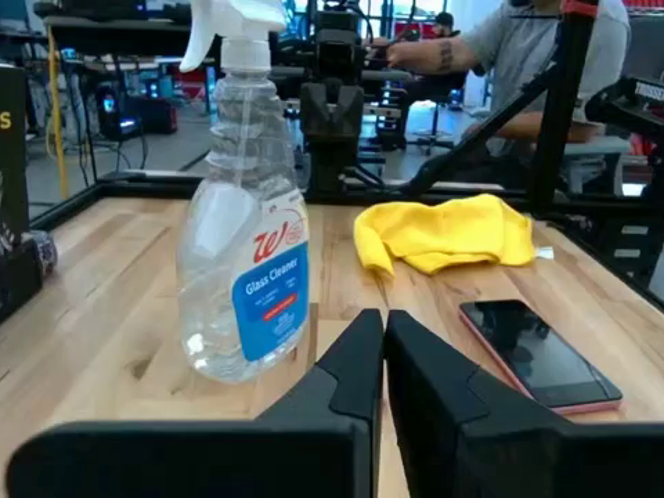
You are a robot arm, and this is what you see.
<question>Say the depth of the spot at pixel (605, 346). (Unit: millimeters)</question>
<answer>413</answer>
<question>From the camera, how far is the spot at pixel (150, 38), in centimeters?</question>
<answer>93.1</answer>
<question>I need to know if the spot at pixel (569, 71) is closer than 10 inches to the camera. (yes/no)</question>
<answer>no</answer>
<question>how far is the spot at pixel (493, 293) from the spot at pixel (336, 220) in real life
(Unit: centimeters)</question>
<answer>27.6</answer>
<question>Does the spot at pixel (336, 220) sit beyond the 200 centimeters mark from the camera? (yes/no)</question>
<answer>no</answer>
